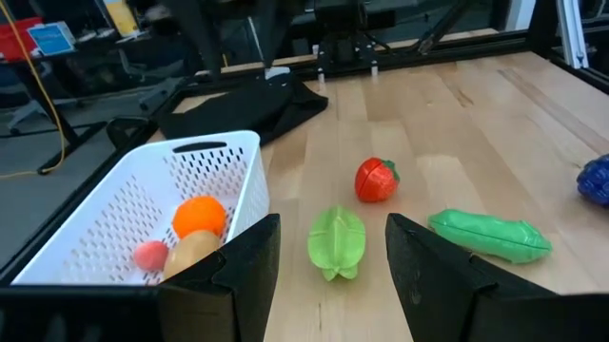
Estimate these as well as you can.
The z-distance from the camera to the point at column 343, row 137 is 44.7 cm.
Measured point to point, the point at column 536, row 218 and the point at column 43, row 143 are 352.0 cm apart.
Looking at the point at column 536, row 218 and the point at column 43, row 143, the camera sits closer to the point at column 536, row 218.
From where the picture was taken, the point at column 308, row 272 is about 27.5 cm away.
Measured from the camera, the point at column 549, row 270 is 24.0 cm away.
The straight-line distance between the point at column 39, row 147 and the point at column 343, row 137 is 325.0 cm.
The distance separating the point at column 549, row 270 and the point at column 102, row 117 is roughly 361.5 cm.
